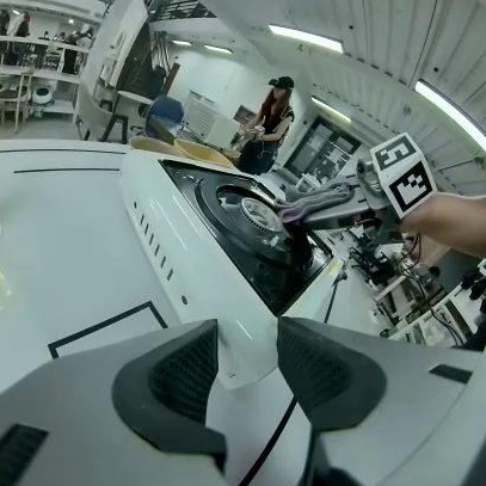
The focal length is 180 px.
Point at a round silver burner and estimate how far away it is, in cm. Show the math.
Pixel: (260, 215)
Edge pixels: (243, 198), (278, 232)
Size in pixels = sqrt((278 - 243)**2 + (232 - 198)**2) = 49 px
Physical size ~ 5.6 cm
Depth = focal length * physical size / size in pixels = 180 * 5.6 / 49 = 20.6 cm
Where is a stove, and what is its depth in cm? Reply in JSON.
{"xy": [223, 257], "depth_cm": 12.4}
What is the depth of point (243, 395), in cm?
13.9
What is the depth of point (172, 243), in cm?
13.0
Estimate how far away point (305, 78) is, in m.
3.775
